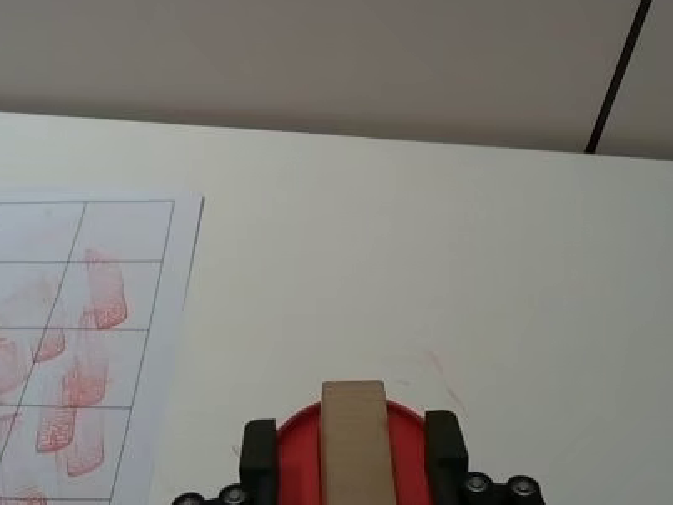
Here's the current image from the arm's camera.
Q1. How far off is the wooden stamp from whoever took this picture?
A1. Around 15.8 cm.

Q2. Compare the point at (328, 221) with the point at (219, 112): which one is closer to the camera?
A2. The point at (328, 221).

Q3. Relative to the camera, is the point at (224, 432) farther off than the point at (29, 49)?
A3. Nope.

